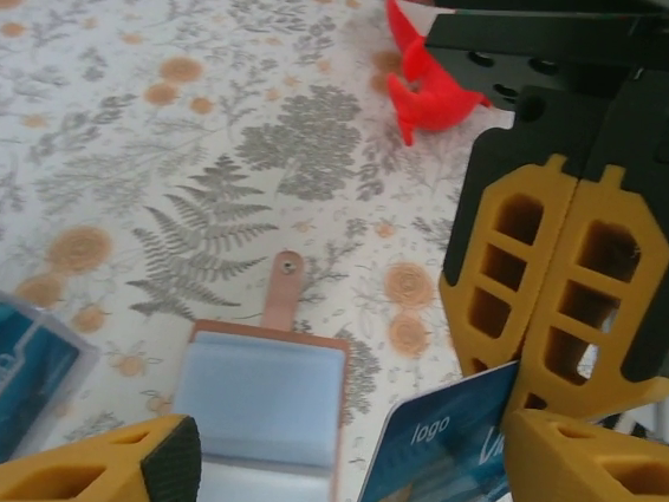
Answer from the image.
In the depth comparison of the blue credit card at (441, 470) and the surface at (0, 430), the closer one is the blue credit card at (441, 470).
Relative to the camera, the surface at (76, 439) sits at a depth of 260 mm.
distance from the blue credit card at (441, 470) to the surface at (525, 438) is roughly 24 mm
